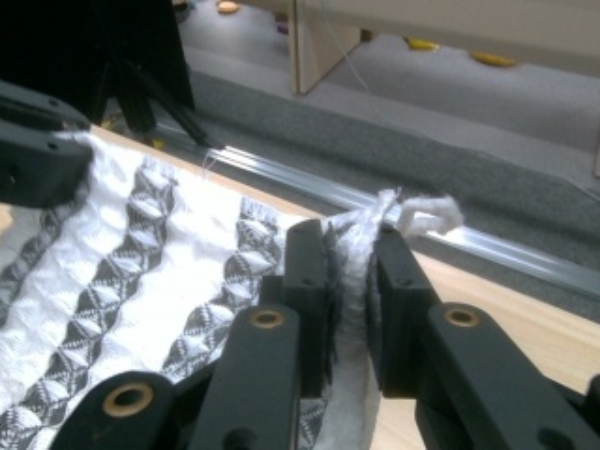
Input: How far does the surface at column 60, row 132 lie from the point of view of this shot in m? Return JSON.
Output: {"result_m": 0.13}
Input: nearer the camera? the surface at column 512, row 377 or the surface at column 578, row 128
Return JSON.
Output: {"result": "surface at column 512, row 377"}
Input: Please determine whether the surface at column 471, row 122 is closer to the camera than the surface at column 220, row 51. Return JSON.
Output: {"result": true}
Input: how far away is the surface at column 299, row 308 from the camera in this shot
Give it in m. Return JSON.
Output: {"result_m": 0.07}
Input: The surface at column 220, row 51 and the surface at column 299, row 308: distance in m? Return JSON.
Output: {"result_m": 2.16}
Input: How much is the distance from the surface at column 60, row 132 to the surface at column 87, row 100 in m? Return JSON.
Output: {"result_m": 1.44}
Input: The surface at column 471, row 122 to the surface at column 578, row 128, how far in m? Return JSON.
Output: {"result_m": 0.39}
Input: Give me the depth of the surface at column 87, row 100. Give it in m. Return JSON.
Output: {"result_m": 1.35}
